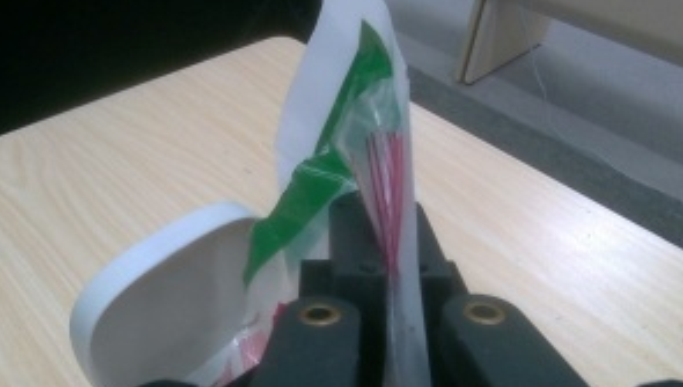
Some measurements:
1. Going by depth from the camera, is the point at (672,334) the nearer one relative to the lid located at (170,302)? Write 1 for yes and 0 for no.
0
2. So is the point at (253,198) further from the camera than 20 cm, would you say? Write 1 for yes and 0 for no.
1
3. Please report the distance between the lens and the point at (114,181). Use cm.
Maybe 41.8 cm.
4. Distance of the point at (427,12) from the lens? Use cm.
224.5 cm from the camera.
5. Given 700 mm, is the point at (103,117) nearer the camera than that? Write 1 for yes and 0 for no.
1
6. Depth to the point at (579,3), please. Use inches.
Approximately 59.4 in.
